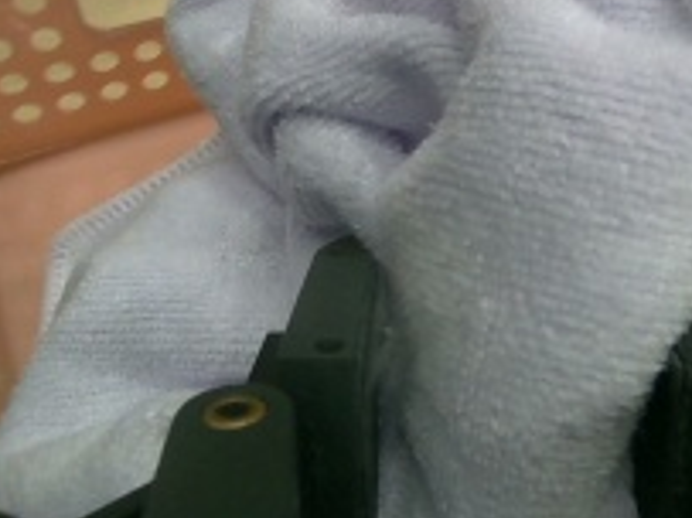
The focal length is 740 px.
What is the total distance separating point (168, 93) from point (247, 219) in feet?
0.617

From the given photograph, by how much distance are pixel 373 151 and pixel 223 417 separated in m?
0.040

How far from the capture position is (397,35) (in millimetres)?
91

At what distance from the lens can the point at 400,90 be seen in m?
0.094

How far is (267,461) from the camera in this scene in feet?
0.213

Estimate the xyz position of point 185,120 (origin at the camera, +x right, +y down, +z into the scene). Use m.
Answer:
(-0.063, -0.055, 0.301)

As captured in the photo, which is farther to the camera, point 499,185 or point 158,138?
point 158,138

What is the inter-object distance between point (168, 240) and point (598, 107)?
6.9cm

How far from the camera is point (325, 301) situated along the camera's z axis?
86 mm

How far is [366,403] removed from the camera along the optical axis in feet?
0.251

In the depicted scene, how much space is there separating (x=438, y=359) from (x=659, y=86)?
3.9 centimetres

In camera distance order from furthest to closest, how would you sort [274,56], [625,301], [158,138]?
[158,138], [274,56], [625,301]

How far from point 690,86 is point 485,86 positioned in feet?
0.068

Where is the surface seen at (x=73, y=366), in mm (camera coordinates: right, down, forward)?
(-37, 15, 105)

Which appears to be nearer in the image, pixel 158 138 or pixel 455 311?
pixel 455 311

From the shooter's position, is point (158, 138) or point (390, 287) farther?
point (158, 138)

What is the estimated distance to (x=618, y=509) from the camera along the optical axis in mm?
89

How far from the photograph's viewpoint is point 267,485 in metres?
0.062

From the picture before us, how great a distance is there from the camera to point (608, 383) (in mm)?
77

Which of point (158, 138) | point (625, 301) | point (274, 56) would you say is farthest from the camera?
point (158, 138)

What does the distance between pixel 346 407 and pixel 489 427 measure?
18mm

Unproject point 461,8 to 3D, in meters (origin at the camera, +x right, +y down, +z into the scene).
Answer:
(0.014, -0.030, 0.086)

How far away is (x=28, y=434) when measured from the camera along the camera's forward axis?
101 mm
